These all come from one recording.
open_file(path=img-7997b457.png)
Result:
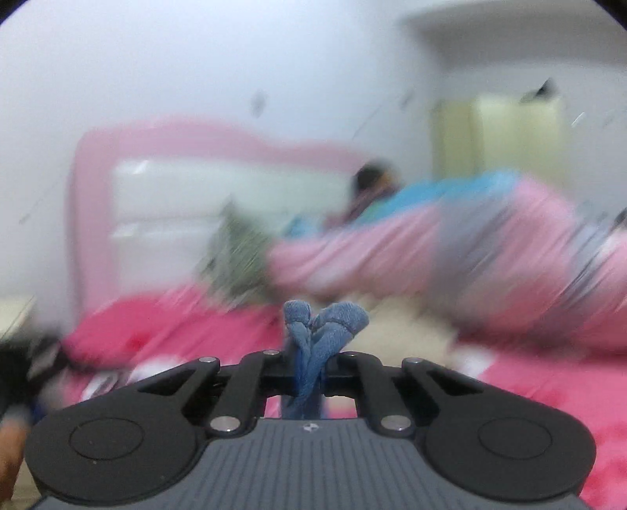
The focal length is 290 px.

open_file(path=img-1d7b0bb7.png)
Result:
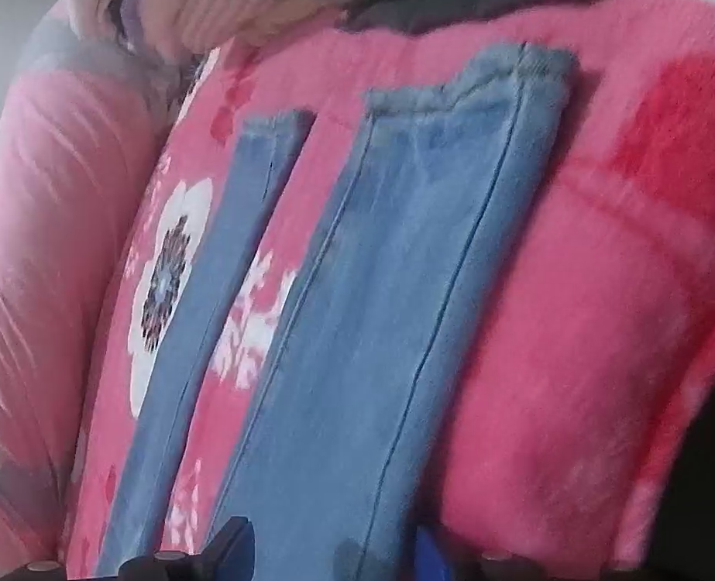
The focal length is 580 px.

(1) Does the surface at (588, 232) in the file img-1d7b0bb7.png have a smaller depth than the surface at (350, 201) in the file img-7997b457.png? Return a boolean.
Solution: true
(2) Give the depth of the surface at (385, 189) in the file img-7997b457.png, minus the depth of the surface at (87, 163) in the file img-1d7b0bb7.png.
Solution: 38.2 cm
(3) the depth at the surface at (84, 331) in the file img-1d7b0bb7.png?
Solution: 77.1 cm
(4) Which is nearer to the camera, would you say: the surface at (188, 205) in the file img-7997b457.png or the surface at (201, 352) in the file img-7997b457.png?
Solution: the surface at (201, 352) in the file img-7997b457.png
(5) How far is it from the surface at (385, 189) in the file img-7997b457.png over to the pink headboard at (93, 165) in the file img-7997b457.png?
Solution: 103.3 cm
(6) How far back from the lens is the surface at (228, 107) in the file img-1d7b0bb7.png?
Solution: 57.5 cm
